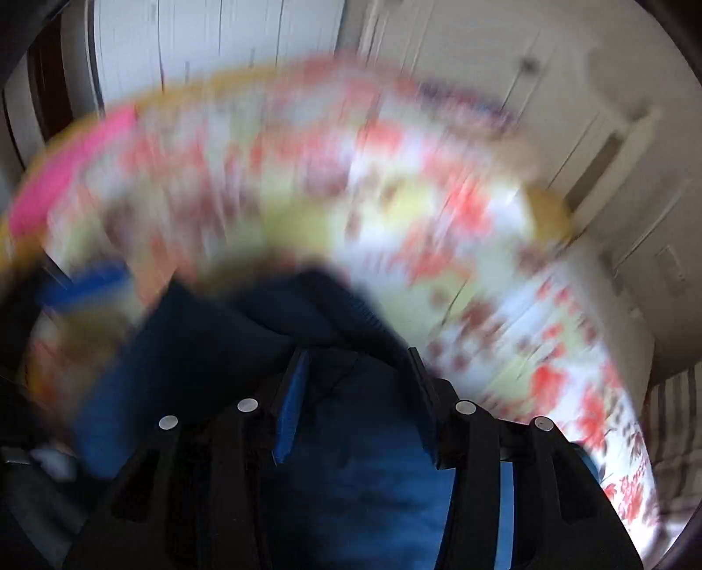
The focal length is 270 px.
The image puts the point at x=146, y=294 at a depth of 173 mm.
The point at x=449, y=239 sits 283 mm from the camera.
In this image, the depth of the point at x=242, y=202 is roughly 218 mm.
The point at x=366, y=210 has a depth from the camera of 253 mm.
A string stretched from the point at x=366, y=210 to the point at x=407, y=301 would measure 96 mm.
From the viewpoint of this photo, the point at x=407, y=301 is 241 mm away.
